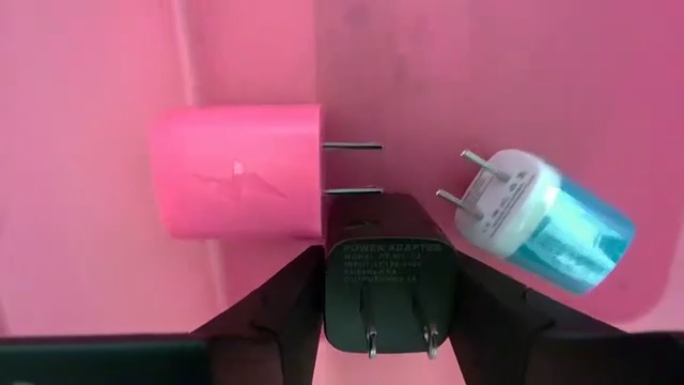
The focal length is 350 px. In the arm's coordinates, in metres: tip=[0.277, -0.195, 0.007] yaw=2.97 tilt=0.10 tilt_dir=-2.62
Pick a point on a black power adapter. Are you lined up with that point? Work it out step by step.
Black power adapter: pixel (389, 272)
Where the gripper would land: (376, 256)
Error right in the image ≈ -0.002 m
Error up in the image ≈ 0.009 m (as if seen from straight overhead; perspective puts the point's pixel below the landing spot)
Image right, in the arm's axes = (cos(yaw), sin(yaw)) = (cos(2.97), sin(2.97)) = (-0.985, 0.171)
Image up, in the arm's axes = (-sin(yaw), cos(yaw)) = (-0.171, -0.985)
Move = error right · image right + error up · image up = -0.002 · (-0.985, 0.171) + 0.009 · (-0.171, -0.985) = (0.000, -0.009) m
Target = tip + move = (0.277, -0.195) + (0.000, -0.009) = (0.277, -0.204) m
Distance to move = √(0.000² + (-0.009)²) = 0.009 m
Lined up (within 0.02 m)? 0.009 < 0.02, so yes
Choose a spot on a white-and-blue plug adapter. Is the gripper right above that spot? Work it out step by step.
White-and-blue plug adapter: pixel (544, 218)
Where the gripper would land: (376, 256)
Error right in the image ≈ 0.039 m
Error up in the image ≈ 0.019 m
Image right, in the arm's axes = (cos(yaw), sin(yaw)) = (cos(2.97), sin(2.97)) = (-0.985, 0.171)
Image up, in the arm's axes = (-sin(yaw), cos(yaw)) = (-0.171, -0.985)
Move = error right · image right + error up · image up = 0.039 · (-0.985, 0.171) + 0.019 · (-0.171, -0.985) = (-0.042, -0.012) m
Target = tip + move = (0.277, -0.195) + (-0.042, -0.012) = (0.235, -0.207) m
Distance to move = √((-0.042)² + (-0.012)²) = 0.044 m
Lined up (within 0.02 m)? 0.044 ≥ 0.02, so no
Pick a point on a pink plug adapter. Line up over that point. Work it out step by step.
Pink plug adapter: pixel (237, 170)
Where the gripper would land: (376, 256)
Error right in the image ≈ -0.036 m
Error up in the image ≈ 0.032 m
Image right, in the arm's axes = (cos(yaw), sin(yaw)) = (cos(2.97), sin(2.97)) = (-0.985, 0.171)
Image up, in the arm's axes = (-sin(yaw), cos(yaw)) = (-0.171, -0.985)
Move = error right · image right + error up · image up = -0.036 · (-0.985, 0.171) + 0.032 · (-0.171, -0.985) = (0.030, -0.038) m
Target = tip + move = (0.277, -0.195) + (0.030, -0.038) = (0.307, -0.233) m
Distance to move = √(0.030² + (-0.038)²) = 0.048 m
Lined up to begin with (within 0.02 m)? 0.048 ≥ 0.02, so no
